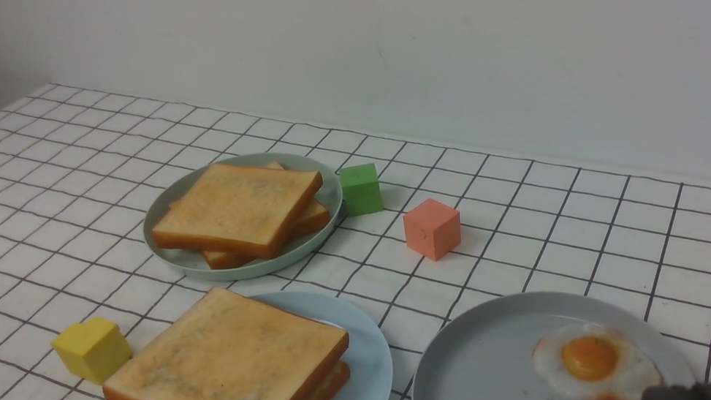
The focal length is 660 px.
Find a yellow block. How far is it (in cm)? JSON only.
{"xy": [90, 346], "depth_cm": 50.1}
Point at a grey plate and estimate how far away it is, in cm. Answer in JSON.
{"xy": [477, 381], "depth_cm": 48.2}
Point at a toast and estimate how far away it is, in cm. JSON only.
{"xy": [221, 379], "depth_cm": 44.2}
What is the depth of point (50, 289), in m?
0.619
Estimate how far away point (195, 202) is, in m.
0.617
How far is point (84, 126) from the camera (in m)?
0.875
